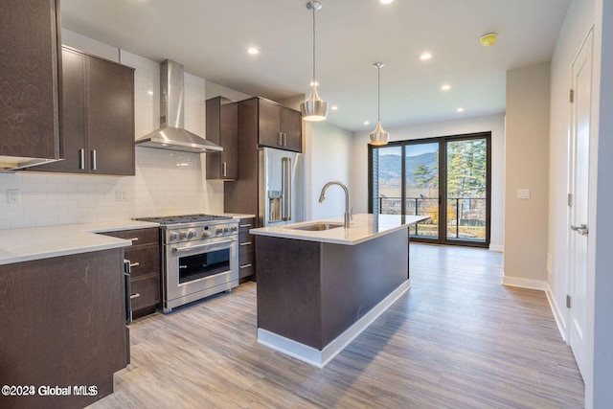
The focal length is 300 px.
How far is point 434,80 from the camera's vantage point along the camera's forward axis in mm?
4289

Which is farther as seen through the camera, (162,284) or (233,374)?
(162,284)

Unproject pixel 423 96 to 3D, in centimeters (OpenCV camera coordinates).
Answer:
(192, -177, 496)

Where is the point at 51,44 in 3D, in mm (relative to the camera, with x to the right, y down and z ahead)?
(-1245, -780, 1480)

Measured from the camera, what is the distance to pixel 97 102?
2789mm

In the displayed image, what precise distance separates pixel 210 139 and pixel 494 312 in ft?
12.8

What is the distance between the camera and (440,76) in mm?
4109

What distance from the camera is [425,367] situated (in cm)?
207

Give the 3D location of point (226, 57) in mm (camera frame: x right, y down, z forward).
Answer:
(-931, -1706, 3535)

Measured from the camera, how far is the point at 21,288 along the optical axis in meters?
1.49

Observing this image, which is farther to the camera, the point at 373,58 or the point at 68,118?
the point at 373,58

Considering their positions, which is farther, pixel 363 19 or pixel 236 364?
pixel 363 19

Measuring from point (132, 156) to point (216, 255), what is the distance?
4.50ft

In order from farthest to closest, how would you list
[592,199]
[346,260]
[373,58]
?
[373,58], [346,260], [592,199]

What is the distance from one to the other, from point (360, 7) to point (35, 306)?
9.92ft

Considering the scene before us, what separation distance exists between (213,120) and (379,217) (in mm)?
2549

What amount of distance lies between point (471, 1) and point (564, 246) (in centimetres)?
220

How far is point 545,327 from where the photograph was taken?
267 centimetres

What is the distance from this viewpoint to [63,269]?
1.63 m

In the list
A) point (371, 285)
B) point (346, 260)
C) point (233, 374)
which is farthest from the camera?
point (371, 285)

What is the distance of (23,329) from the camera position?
1.50m

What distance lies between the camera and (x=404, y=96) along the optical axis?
4.96 m

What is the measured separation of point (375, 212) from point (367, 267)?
5201 millimetres
